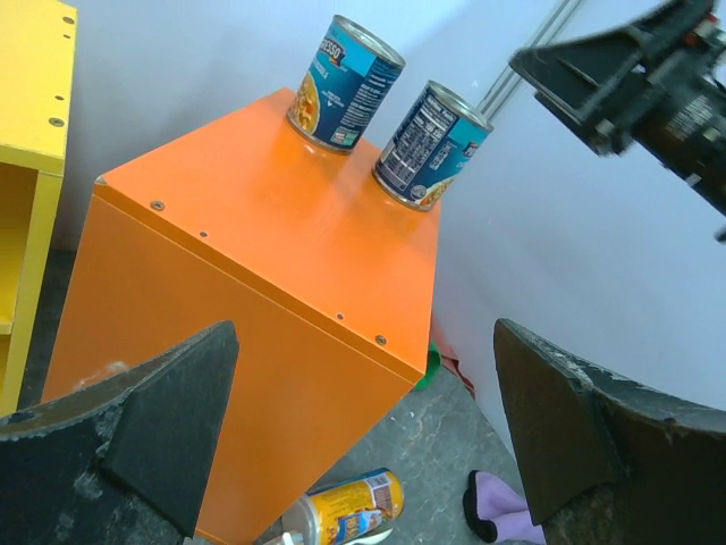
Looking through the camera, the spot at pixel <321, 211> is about 0.376 m away.
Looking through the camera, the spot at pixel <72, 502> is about 0.068 m away.
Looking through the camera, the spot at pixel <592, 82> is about 0.305 m away.
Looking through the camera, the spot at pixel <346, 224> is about 0.385 m away.
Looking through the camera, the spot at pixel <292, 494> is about 0.392 m away.
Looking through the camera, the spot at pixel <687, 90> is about 0.300 m away.
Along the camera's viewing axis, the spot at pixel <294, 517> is 0.489 m out.
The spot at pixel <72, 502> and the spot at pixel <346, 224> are 0.327 m apart.
